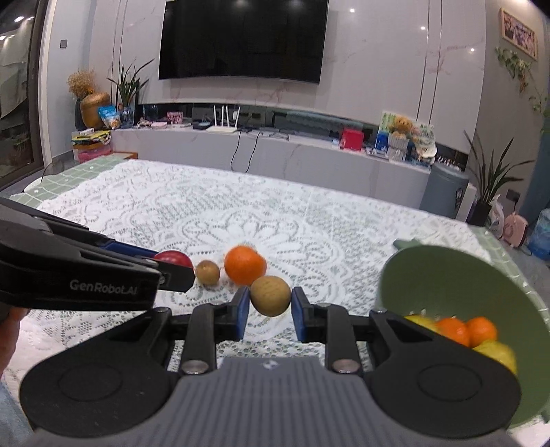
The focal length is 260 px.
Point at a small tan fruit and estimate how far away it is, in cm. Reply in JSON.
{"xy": [270, 292], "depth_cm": 13.7}
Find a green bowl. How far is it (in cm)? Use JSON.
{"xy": [443, 281], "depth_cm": 22.9}
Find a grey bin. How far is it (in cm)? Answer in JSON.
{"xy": [447, 183], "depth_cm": 116.8}
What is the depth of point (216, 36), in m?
1.40
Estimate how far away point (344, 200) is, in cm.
51.5
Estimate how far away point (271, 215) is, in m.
0.42
